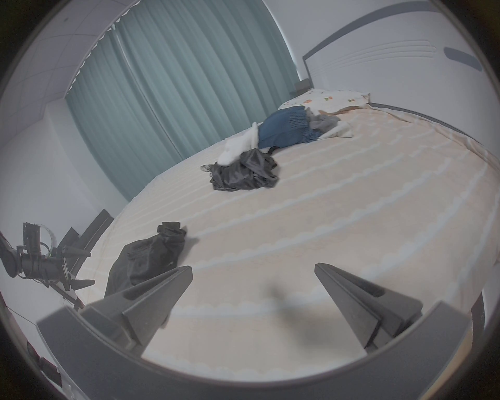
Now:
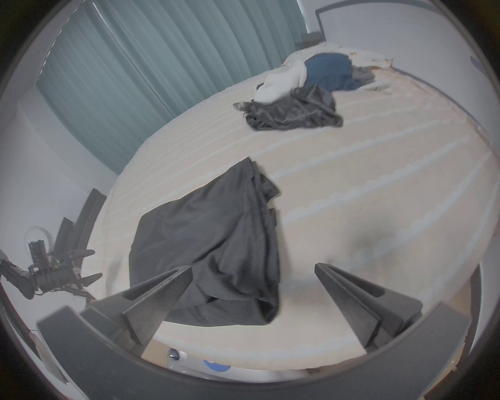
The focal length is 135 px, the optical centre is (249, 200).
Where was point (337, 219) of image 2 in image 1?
[220, 274]
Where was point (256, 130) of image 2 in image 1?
[215, 189]
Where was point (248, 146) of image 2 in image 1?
[202, 204]
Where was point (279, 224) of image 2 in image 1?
hidden
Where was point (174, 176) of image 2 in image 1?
[156, 219]
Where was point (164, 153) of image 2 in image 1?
[159, 195]
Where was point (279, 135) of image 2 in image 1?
[224, 195]
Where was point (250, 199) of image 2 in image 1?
[178, 248]
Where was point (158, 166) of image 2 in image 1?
[151, 207]
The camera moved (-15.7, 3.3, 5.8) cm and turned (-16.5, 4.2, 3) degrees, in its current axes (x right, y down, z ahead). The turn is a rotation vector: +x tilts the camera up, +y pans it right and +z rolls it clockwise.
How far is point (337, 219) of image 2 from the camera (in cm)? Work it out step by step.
Same point in image 1: (220, 274)
Lens distortion: too large to triangulate
Estimated depth ≈ 14.2 cm
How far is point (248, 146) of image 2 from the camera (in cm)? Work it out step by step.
Same point in image 1: (202, 204)
Lens distortion: small
With the camera's turn undone = (202, 204) rotated by (16.5, -4.2, -3) degrees = (188, 167)
Shift in x = 188 - 248 = -60 px
Pixels from centre = 188 - 249 = -61 px
Depth = (focal length · move right - pixels from centre · move ahead) / shift = (135 · (-15.7) - (-61) · 5.8) / (-60) = (-2119.5 - (-353.8)) / (-60) = -1765.7 / (-60) = 29.4 cm
